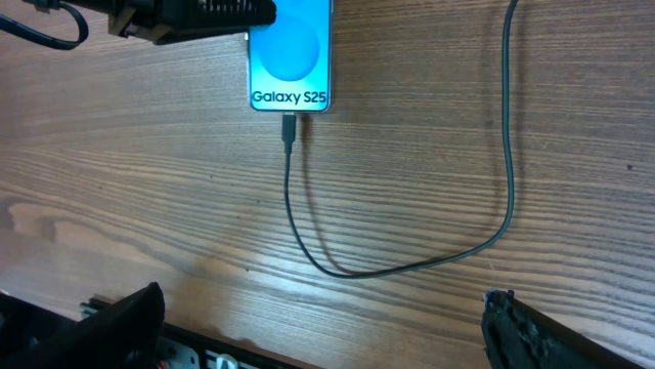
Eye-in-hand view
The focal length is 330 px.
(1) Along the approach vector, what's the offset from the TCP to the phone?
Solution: Roughly 8.5 inches ahead of the tips.
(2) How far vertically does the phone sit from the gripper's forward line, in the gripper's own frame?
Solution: Offset is 2.2 inches up.
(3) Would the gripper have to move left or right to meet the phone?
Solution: Left, no doubt.
